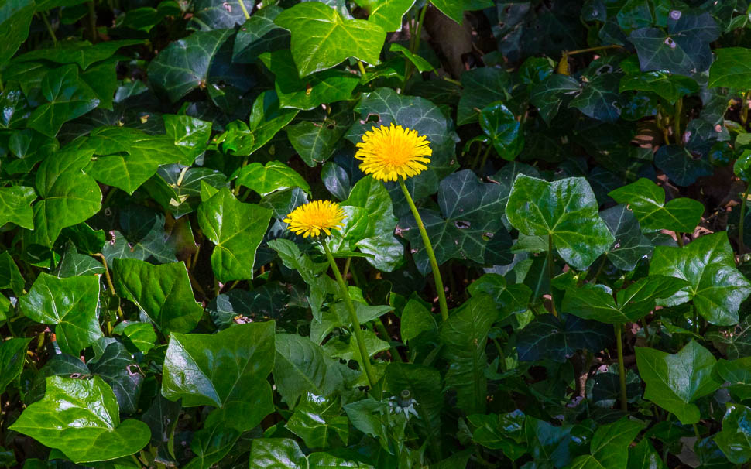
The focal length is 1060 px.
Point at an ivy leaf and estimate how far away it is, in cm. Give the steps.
Location: (81, 421)
Endpoints: (27, 407), (148, 439)
Size in the image = sqrt((148 - 27)^2 + (439 - 407)^2) = 125 px
Actual size ≈ 6.9 cm
Distance = focal length * actual size / size in the image = 1060 * 6.9 / 125 = 58.5 cm
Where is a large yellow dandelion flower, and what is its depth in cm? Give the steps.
Location: (393, 152)
Endpoints: (354, 154), (432, 152)
Size in the image = sqrt((432 - 354)^2 + (154 - 152)^2) = 78 px
Actual size ≈ 4.1 cm
Distance = focal length * actual size / size in the image = 1060 * 4.1 / 78 = 55.7 cm
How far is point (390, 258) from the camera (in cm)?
68.6
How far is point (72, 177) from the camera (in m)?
0.665
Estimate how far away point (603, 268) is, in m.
0.669
